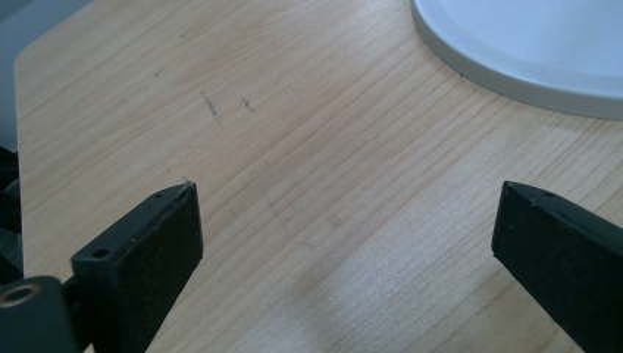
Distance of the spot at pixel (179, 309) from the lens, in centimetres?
15.1cm
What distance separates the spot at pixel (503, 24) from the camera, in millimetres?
158mm
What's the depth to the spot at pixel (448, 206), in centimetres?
13.5cm
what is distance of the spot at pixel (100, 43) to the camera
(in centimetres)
30.6cm
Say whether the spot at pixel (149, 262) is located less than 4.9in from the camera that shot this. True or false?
True
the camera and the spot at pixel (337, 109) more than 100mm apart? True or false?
True
